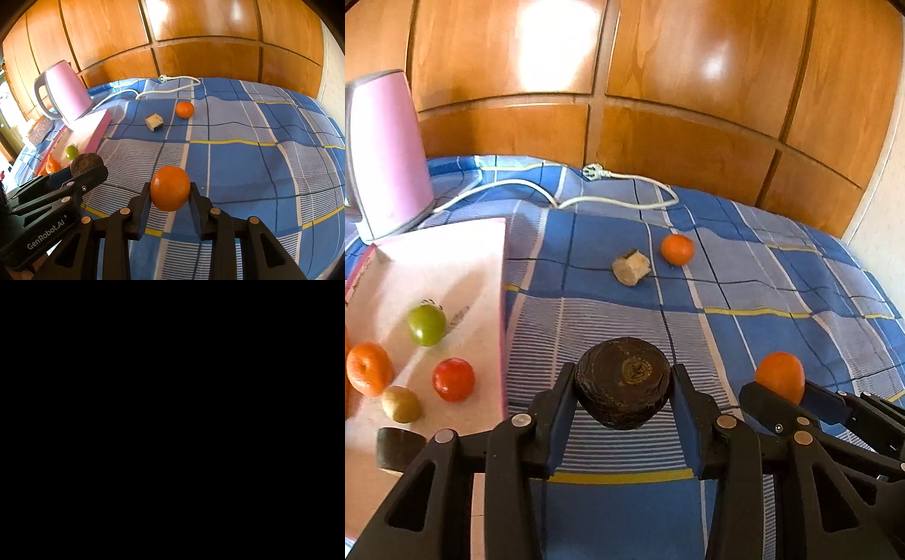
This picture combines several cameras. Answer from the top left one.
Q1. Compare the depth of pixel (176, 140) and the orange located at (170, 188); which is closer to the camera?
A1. the orange located at (170, 188)

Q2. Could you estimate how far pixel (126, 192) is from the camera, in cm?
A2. 17.7 cm

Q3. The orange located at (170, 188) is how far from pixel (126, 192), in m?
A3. 0.105 m

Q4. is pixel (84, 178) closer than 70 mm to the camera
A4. no

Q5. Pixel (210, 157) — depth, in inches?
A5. 7.7 in

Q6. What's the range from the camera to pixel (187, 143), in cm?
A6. 22.7 cm

